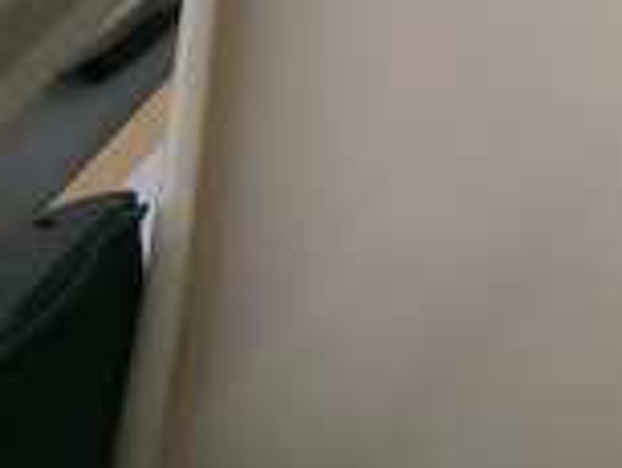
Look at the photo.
What's farther from the viewpoint: the surface at (2, 115) or the surface at (95, 388)?
=> The surface at (2, 115)
Range to the surface at (453, 115), in mm?
=> 104 millimeters
please estimate depth for the surface at (327, 34)
Use mm.
=> 111 millimeters
What distance is the surface at (132, 347) from the camera at, in mm?
=> 90 millimeters
Looking at this photo, what's the depth of the surface at (514, 201), in mm?
=> 99 millimeters
Give the depth of the surface at (119, 449) relative to the camera. Use mm.
=> 87 millimeters
